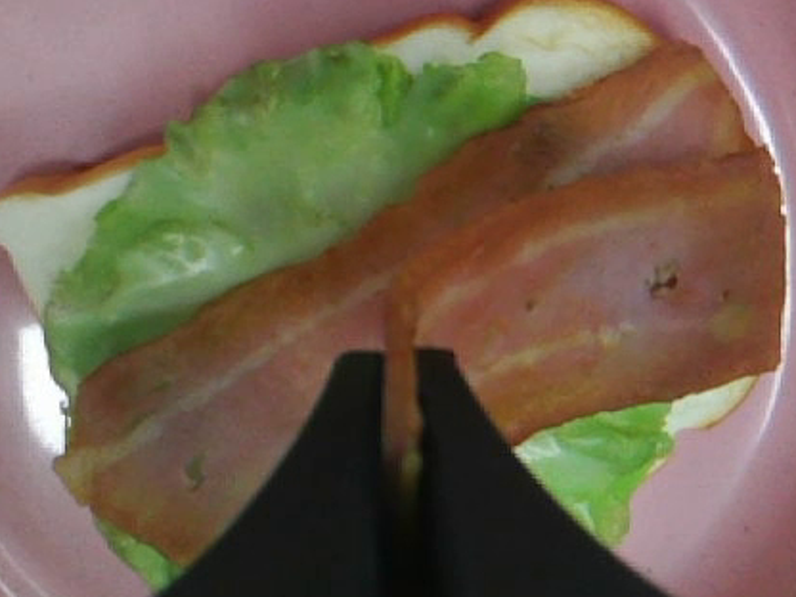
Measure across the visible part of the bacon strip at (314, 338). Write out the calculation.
Physical span ≈ 13.4 cm
Edges: (90, 505), (698, 54)
Span in pixels = √((698 - 90)² + (505 - 54)²) = 757 px
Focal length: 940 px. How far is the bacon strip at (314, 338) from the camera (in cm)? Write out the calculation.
Distance from the camera = focal length · physical span / span in pixels = 940 · 13.4 / 757 = 16.6 cm
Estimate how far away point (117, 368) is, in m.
0.158
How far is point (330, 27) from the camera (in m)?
0.188
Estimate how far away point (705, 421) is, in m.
0.188
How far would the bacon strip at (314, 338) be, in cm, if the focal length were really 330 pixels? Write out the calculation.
Distance from the camera = focal length · physical span / span in pixels = 330 · 13.4 / 757 = 5.8 cm
